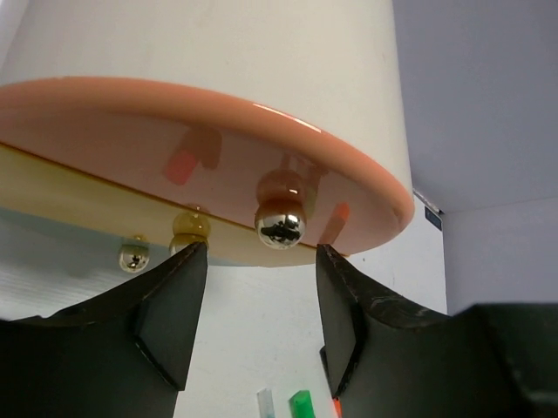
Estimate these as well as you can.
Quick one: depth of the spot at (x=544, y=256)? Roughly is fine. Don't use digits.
seventy-eight centimetres
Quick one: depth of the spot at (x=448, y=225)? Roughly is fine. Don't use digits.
ninety-five centimetres
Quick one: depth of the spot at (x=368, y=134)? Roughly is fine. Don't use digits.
thirteen centimetres
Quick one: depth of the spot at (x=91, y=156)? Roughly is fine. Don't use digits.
twelve centimetres
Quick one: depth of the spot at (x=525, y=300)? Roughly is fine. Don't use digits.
seventy-seven centimetres
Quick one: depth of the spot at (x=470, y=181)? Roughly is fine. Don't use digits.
seventy-nine centimetres
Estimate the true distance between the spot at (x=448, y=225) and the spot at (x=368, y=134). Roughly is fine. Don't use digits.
ninety-four centimetres
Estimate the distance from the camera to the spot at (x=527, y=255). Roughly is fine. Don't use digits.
eighty centimetres
